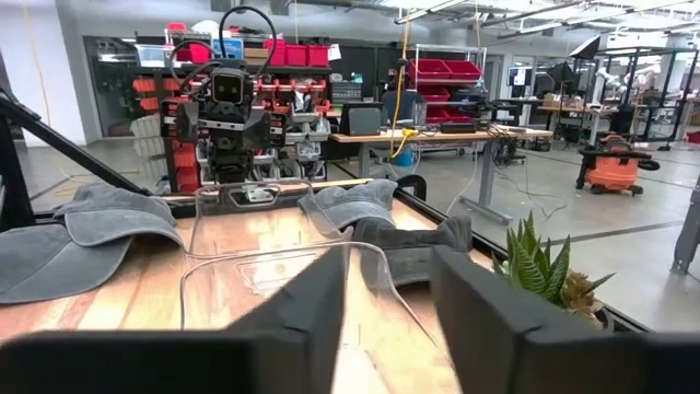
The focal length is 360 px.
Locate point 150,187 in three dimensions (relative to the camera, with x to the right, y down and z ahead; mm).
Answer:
(-1567, -90, 2728)

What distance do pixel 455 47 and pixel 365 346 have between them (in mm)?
5962

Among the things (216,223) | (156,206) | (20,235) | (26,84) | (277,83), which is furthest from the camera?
(26,84)

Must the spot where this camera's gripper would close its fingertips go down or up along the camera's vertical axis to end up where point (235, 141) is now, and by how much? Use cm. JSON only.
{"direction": "up", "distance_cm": 10.9}

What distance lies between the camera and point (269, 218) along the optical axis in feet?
2.321

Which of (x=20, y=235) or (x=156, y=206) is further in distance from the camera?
(x=156, y=206)

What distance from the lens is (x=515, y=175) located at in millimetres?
4557

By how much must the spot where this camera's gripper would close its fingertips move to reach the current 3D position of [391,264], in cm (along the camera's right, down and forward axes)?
(4.2, 6.7, 35.7)

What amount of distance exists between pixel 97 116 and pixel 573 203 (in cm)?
631.5

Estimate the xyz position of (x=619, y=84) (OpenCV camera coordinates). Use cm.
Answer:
(401.2, -170.9, 519.5)

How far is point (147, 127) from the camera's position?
8.341ft

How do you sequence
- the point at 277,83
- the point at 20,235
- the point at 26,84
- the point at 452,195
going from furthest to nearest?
1. the point at 26,84
2. the point at 452,195
3. the point at 277,83
4. the point at 20,235

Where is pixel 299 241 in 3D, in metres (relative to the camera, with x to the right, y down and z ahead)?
(-0.089, 0.072, 0.601)

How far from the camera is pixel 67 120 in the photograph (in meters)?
4.848

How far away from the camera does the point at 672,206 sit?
3.482 metres

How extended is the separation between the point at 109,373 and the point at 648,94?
271.11 inches

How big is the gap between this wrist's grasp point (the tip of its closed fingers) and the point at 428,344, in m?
0.288

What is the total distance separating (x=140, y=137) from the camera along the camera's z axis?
2571 millimetres

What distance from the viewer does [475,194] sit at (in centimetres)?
372.6

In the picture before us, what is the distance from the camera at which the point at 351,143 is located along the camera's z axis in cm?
251.8

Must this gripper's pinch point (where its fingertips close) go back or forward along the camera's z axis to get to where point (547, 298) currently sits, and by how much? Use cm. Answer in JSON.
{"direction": "forward", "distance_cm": 17.7}

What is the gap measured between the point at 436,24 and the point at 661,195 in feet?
12.309

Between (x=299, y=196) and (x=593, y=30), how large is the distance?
670.5cm

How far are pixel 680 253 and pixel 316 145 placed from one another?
8.259 ft

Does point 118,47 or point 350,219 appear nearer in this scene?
point 350,219

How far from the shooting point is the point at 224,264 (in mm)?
514

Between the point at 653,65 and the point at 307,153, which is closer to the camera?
the point at 307,153
